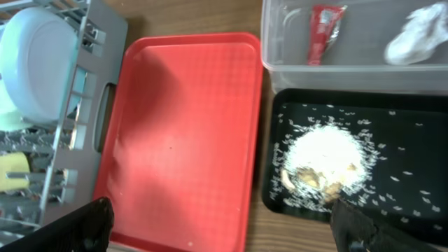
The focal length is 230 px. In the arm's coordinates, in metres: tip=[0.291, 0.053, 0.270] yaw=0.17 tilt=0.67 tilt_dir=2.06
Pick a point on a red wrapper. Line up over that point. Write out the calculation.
Red wrapper: at (323, 31)
Spot straight below the gripper: (265, 181)
Gap right in the image ~ 0.103 m
Gap up in the image ~ 0.239 m
Image right, in the arm's axes = (cos(yaw), sin(yaw)) = (cos(0.17), sin(0.17)) = (0.986, 0.169)
Image up, in the arm's axes = (-sin(yaw), cos(yaw)) = (-0.169, 0.986)
Move = gap right * image right + gap up * image up = 0.103 * (0.986, 0.169) + 0.239 * (-0.169, 0.986) = (0.061, 0.253) m
New position = tip + move = (0.291, 0.053) + (0.061, 0.253) = (0.352, 0.306) m
Length of the move = sqrt(0.061**2 + 0.253**2) = 0.260 m
Lined up already (within 0.02 m)? 0.260 >= 0.02, so no
